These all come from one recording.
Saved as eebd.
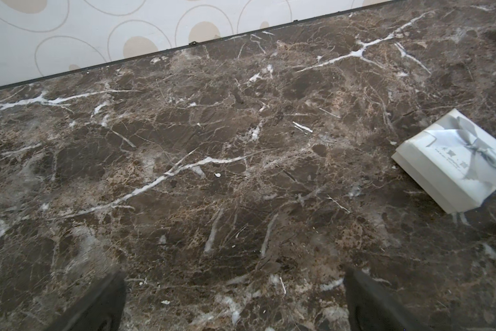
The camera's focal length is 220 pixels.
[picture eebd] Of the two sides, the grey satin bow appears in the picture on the right.
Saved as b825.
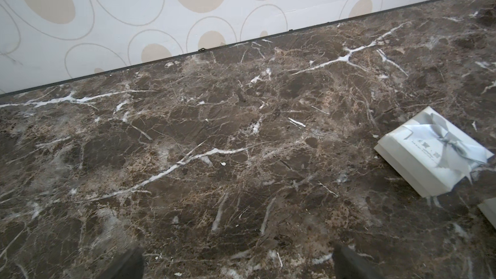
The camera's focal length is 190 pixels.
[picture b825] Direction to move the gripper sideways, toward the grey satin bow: right.
